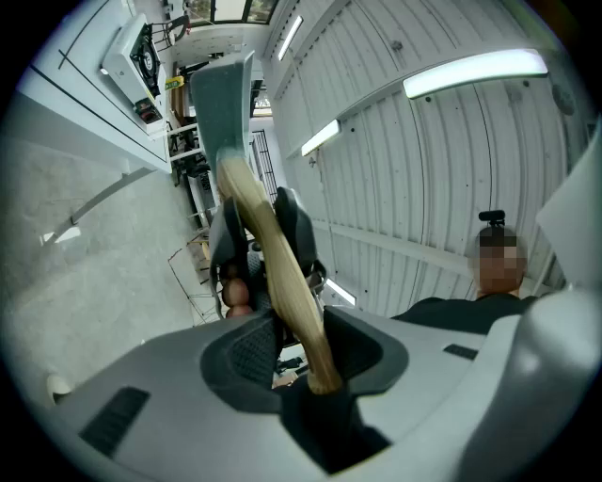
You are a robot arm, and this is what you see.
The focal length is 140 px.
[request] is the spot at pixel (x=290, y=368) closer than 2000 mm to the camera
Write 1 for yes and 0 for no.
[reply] 0
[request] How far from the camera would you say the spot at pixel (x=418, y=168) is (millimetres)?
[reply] Approx. 1247 mm
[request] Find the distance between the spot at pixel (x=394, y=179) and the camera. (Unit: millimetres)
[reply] Approx. 1564 mm
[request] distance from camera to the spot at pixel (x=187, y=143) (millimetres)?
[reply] Approx. 2014 mm
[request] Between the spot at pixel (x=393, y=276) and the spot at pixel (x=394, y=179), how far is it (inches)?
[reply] Approx. 58.2 in
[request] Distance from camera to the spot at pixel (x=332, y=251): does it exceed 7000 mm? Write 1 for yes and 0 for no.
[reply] 0
